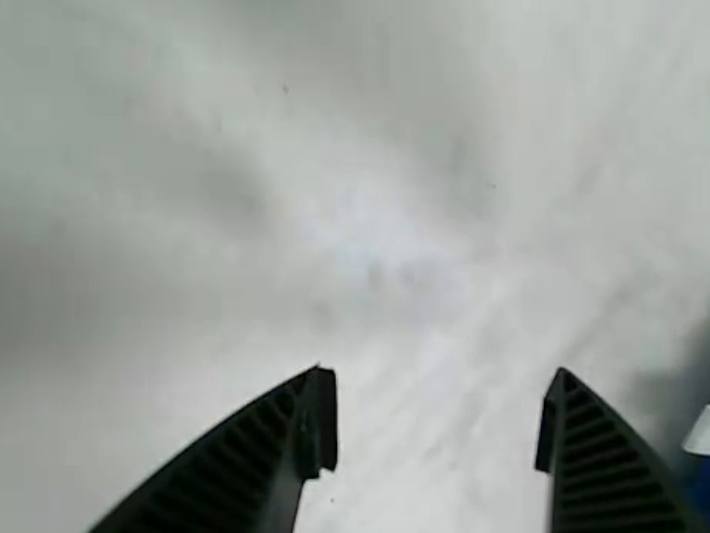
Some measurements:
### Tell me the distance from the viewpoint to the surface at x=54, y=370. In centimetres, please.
Approximately 15.7 centimeters.

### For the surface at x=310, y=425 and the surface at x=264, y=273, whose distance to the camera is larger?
The farther one is the surface at x=264, y=273.

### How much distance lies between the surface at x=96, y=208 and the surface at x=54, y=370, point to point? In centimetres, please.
Roughly 4.3 centimeters in a straight line.

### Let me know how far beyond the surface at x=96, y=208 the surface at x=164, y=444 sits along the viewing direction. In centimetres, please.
Depth difference is 3.2 centimeters.

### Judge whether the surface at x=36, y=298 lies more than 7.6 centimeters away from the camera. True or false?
true

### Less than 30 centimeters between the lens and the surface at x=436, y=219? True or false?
true

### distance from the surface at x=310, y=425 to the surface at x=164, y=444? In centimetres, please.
My estimate is 6.3 centimeters.

